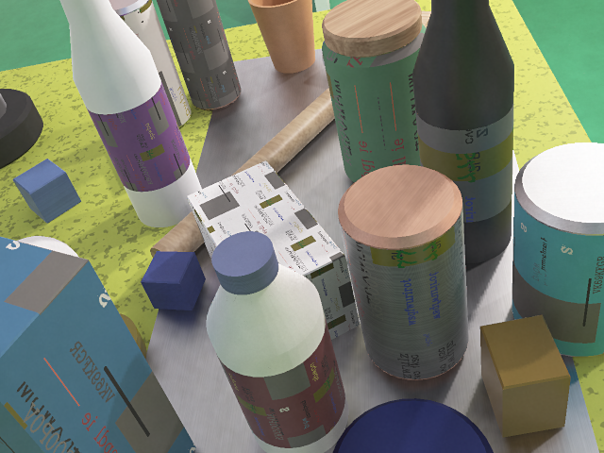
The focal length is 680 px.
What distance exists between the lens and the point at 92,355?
1.043 feet

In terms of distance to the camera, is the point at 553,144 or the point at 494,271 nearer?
the point at 494,271

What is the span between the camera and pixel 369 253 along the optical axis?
0.350 metres

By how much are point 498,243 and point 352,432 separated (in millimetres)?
185

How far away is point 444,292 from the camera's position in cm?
36.9

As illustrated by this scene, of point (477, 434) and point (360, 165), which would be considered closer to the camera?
point (477, 434)

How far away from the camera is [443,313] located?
0.379 m

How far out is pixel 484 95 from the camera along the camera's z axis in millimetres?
390

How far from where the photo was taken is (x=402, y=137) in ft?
1.687

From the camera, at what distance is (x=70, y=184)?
0.611 metres

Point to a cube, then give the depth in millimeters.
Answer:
(174, 280), 481 millimeters

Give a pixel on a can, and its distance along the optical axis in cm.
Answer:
(408, 268), 34.9 cm

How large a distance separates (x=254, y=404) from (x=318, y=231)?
122 mm

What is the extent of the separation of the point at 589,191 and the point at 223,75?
415mm

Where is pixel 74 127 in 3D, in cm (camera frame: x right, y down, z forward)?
(-24.4, -10.6, 73.0)

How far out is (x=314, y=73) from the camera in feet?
2.351

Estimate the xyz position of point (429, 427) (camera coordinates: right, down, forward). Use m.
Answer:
(0.067, 0.105, 0.356)

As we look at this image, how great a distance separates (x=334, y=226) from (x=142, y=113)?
17.0 cm

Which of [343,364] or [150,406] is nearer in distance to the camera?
[150,406]

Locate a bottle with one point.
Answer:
(276, 348)
